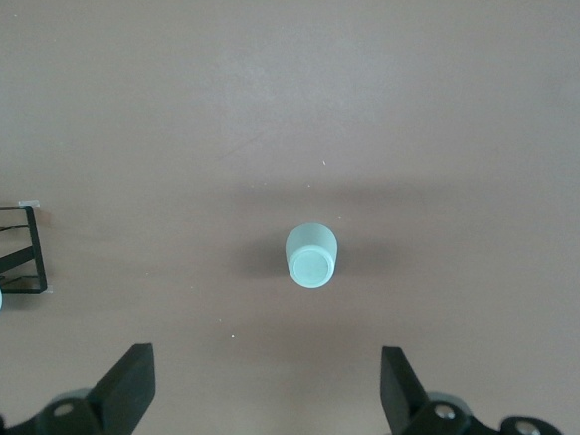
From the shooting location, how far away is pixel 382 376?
14.3 cm

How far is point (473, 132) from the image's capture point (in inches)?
20.15

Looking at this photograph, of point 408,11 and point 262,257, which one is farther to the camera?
point 262,257

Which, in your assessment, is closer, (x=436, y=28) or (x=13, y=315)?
(x=436, y=28)

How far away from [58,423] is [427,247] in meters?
0.518

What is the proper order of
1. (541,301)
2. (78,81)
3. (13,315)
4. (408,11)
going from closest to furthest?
(408,11), (78,81), (541,301), (13,315)

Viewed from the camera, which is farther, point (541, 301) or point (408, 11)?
point (541, 301)

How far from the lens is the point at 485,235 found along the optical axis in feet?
1.779

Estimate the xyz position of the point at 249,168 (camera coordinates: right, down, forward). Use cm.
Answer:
(-5.7, -6.8, 53.8)

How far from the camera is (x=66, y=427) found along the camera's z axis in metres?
0.101

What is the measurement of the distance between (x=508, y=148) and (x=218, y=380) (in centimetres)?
55.2

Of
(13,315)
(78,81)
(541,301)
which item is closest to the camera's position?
(78,81)

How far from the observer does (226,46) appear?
1.648ft

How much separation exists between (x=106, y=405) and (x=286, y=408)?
0.569 meters

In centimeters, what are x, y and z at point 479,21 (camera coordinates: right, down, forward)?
(24.1, -25.0, 48.1)

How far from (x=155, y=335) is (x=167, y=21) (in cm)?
45.5

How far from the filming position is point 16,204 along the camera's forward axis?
56.5 cm

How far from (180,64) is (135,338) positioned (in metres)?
0.417

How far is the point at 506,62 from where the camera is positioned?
1.607ft

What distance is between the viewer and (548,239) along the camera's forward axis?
539 mm

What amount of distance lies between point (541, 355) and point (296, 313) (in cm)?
38.2

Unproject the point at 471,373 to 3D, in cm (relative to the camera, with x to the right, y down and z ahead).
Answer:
(28.3, 24.4, 59.3)

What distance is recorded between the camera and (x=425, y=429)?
0.098m
